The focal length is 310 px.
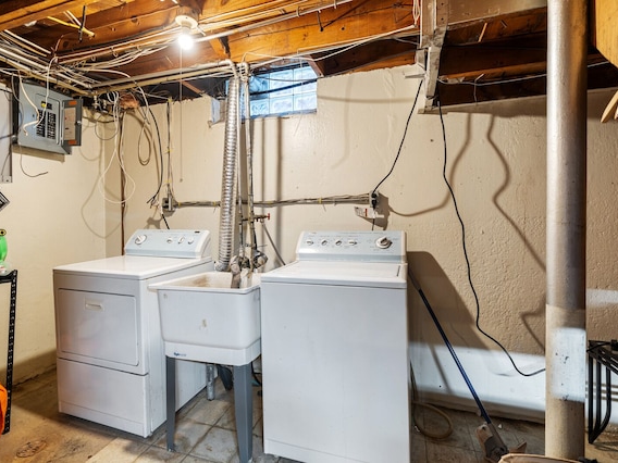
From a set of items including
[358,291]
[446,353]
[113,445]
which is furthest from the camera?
[446,353]

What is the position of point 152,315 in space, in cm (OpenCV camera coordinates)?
(-87, 47, 168)

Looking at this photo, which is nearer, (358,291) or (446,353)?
(358,291)

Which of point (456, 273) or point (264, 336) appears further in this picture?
point (456, 273)

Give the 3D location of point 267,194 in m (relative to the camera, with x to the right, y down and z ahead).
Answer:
(-0.33, -0.29, 2.37)

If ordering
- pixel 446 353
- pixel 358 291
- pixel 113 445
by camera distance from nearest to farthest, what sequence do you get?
pixel 358 291 < pixel 113 445 < pixel 446 353

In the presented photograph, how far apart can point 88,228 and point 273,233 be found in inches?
70.3

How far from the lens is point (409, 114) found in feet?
6.84

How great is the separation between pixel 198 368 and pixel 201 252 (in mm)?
810

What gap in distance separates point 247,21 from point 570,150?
1782mm

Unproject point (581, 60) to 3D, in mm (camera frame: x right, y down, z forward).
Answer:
(829, -522, 958)

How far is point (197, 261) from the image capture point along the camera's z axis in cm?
210

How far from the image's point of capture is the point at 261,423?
188 cm

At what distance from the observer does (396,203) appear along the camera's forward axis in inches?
83.8

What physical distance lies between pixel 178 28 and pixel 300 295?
68.5 inches

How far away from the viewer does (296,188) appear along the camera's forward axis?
7.60 feet

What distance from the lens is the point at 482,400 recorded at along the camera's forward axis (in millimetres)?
2002

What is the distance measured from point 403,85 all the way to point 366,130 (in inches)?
14.8

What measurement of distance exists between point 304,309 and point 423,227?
1100mm

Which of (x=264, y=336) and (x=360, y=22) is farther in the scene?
(x=360, y=22)

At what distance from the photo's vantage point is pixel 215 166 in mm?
2490

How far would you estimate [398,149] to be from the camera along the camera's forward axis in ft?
6.93

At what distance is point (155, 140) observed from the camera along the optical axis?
267 centimetres
